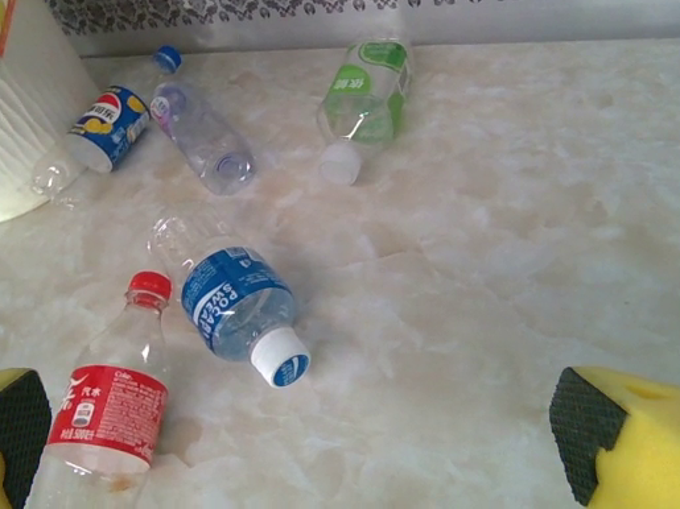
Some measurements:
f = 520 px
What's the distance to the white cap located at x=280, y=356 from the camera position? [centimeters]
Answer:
approx. 29.8 centimeters
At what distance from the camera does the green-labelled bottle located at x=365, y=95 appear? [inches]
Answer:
approx. 16.5 inches
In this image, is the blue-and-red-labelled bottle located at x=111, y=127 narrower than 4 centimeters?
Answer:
no
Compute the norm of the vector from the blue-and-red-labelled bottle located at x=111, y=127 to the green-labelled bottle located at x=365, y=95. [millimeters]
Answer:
approx. 274 millimeters
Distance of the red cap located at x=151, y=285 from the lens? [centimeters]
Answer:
approx. 37.4 centimeters
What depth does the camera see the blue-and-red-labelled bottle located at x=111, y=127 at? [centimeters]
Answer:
approx. 53.6 centimeters
